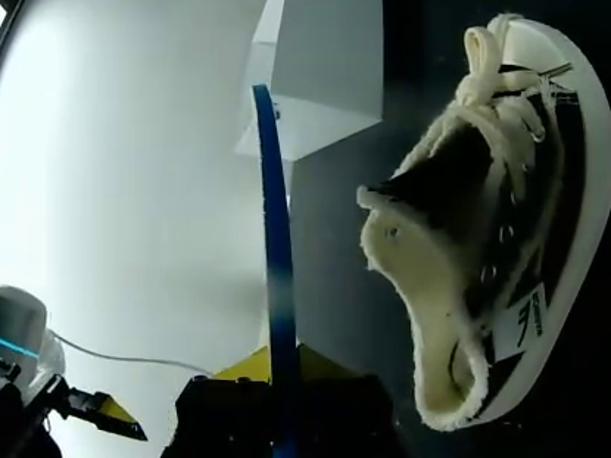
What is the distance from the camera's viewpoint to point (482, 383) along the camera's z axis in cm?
12.5

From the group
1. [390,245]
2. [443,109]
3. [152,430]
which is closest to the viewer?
[390,245]

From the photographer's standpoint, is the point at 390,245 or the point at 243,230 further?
the point at 243,230

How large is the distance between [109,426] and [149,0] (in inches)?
75.41

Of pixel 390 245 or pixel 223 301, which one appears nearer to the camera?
pixel 390 245

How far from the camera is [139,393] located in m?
1.322

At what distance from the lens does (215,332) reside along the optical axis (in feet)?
5.039

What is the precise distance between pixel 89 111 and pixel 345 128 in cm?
149.5

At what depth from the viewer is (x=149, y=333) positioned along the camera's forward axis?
141.7 centimetres

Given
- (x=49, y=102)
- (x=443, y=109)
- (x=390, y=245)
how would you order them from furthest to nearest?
(x=49, y=102), (x=443, y=109), (x=390, y=245)

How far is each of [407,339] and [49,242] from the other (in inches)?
67.41

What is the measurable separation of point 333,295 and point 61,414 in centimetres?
37.8

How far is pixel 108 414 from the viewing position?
0.155m

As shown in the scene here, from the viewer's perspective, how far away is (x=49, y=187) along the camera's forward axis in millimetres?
1200

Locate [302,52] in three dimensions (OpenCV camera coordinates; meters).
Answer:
(-0.001, -0.205, 0.320)

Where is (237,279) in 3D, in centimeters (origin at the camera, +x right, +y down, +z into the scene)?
(-34.2, 25.4, 153.5)

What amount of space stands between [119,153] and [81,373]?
46.85 inches

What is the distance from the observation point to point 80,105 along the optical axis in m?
1.211

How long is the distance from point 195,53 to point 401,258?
63.45 inches

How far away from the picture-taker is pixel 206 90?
4.567ft

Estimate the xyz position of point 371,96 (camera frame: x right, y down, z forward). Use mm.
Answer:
(83, -163, 354)

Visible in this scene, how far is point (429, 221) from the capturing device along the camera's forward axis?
10.6 cm

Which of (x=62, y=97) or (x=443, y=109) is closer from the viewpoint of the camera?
(x=443, y=109)
